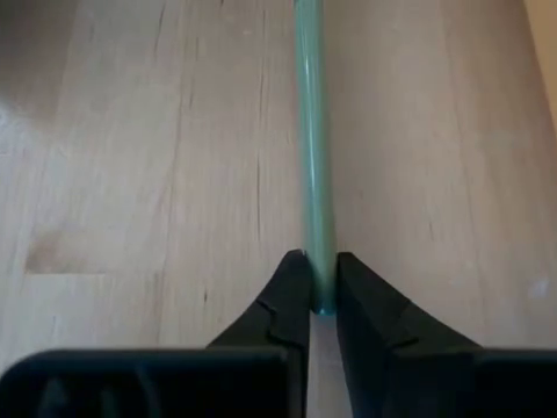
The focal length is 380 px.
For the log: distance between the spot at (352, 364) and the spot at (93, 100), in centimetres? 10.6 cm
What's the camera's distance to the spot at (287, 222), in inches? 4.0 in
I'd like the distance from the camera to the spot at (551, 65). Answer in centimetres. 9.9 cm
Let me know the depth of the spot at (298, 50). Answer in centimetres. 10.5 cm
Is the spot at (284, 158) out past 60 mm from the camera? yep
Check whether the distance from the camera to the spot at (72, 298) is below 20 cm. yep
